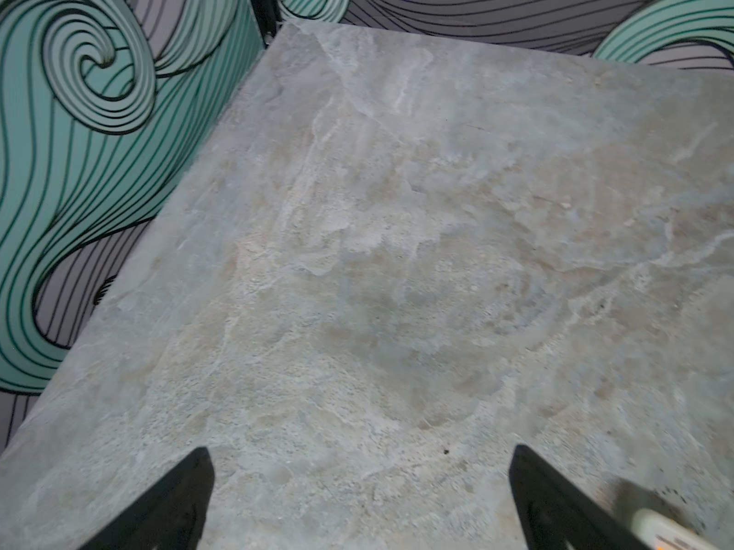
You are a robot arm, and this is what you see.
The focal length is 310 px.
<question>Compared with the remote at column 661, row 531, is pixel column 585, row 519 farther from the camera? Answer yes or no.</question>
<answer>no</answer>
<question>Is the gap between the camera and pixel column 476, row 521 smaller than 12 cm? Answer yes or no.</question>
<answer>no</answer>
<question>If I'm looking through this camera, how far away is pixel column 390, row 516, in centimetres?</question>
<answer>Estimated at 20.6 cm.</answer>
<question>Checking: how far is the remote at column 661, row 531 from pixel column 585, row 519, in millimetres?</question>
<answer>About 209 mm.</answer>
